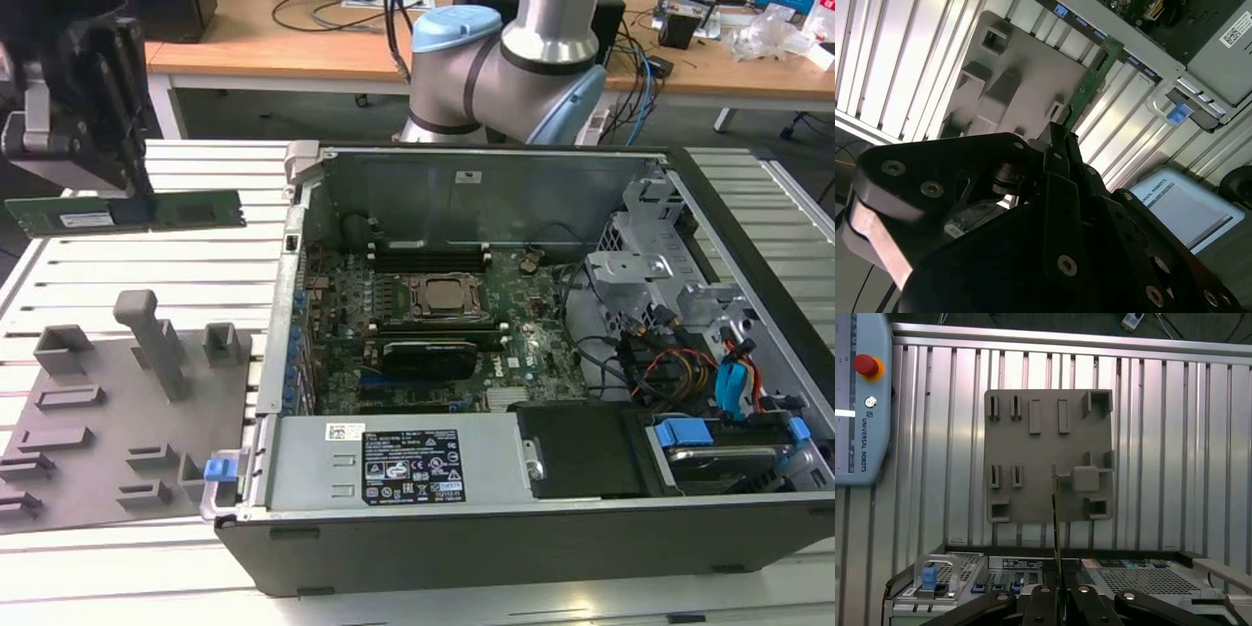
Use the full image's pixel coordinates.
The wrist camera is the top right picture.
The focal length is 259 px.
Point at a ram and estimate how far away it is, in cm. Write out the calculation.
Pixel: (1092, 78)
Edge pixels: (1061, 124), (1116, 40)
Apparent size = √((1116 - 1061)² + (124 - 40)²) = 100 px
True size ≈ 6.0 cm
Depth = focal length × true size / apparent size = 259 × 6.0 / 100 = 15.5 cm
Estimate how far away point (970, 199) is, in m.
0.101
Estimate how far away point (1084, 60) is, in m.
0.386
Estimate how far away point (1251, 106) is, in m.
0.406
